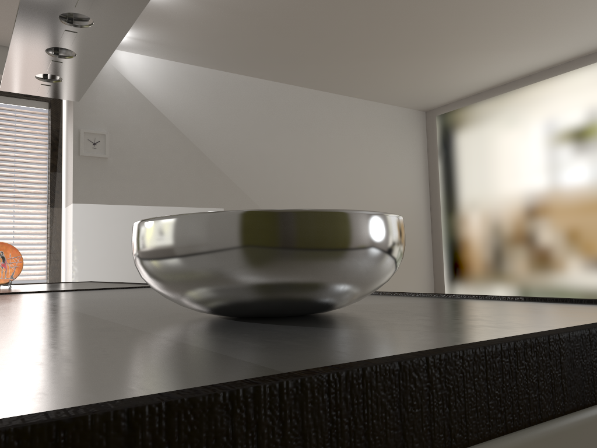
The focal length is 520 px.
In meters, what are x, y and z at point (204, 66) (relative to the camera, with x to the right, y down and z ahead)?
(-0.73, -1.22, 4.03)

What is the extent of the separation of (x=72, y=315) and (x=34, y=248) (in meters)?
3.27

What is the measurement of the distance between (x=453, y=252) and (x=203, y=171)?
2570mm

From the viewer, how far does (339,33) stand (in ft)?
11.5

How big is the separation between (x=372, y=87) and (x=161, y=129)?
6.28 feet

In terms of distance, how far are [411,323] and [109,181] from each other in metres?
3.43

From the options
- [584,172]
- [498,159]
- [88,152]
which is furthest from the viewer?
[498,159]

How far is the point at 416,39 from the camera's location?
3650 millimetres

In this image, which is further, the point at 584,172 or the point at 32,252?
the point at 584,172

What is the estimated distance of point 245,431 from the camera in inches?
8.4

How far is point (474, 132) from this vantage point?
191 inches

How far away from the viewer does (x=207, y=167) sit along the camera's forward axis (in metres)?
3.98

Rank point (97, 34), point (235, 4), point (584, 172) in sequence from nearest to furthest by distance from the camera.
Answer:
point (97, 34), point (235, 4), point (584, 172)

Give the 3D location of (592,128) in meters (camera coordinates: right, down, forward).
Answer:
(2.24, -0.73, 3.95)

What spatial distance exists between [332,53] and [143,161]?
1.60m

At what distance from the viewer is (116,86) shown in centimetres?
365

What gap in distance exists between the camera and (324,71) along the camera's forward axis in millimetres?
4192

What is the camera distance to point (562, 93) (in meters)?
4.15

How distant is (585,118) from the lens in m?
4.00

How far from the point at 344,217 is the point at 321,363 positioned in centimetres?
21

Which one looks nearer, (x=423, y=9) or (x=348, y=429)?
(x=348, y=429)

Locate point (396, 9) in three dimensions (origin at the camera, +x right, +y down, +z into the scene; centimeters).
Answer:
(60, -133, 320)

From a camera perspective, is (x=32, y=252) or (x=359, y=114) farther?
(x=359, y=114)
